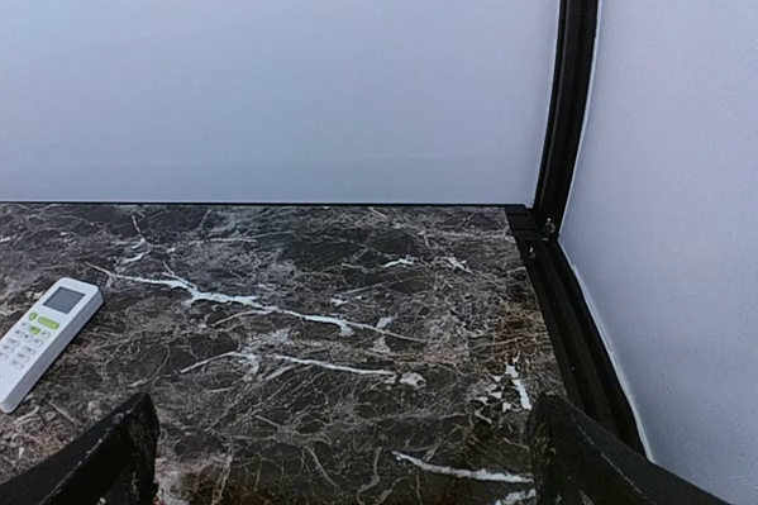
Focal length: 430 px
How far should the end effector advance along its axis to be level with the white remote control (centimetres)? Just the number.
12.6
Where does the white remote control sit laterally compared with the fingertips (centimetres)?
left by 24.5
